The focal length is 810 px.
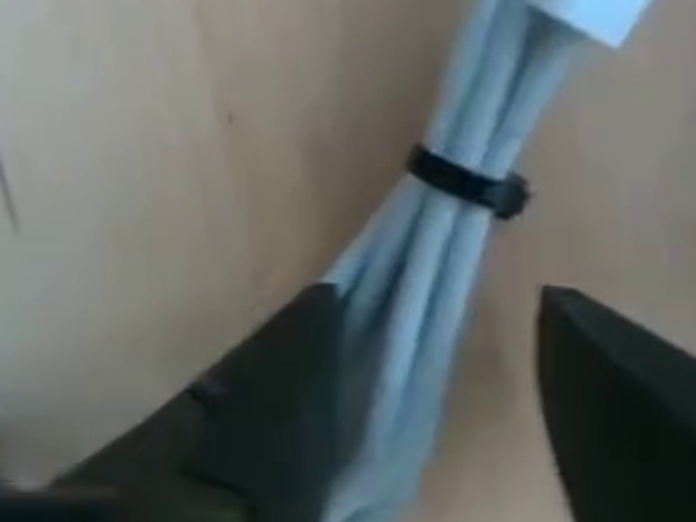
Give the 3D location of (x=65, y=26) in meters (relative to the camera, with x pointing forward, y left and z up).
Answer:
(0.111, 0.039, 0.032)

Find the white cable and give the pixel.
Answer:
(453, 244)

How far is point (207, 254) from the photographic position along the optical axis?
0.370 feet

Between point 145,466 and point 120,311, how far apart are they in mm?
54

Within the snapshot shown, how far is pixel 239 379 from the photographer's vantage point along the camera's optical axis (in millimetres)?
78

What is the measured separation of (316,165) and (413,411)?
0.115 feet

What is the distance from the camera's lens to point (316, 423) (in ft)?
0.275

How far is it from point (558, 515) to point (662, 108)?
57 millimetres

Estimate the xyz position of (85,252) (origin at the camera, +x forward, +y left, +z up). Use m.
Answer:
(0.114, 0.036, 0.001)

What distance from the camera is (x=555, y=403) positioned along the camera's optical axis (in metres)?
0.101

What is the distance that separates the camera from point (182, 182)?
0.367ft

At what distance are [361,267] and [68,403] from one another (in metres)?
0.046

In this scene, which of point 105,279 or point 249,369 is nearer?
point 249,369

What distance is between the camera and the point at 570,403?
0.096 m

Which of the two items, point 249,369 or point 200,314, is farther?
point 200,314

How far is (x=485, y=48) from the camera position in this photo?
0.097m

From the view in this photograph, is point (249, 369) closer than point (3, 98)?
Yes

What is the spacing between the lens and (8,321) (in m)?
0.116
